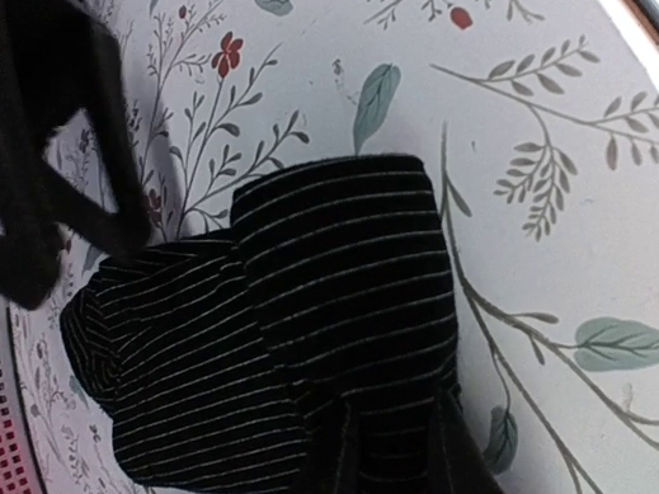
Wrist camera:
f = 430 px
Tell the distance of the fingers tips to the underwear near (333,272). Tell me briefly. roughly 1.4 inches
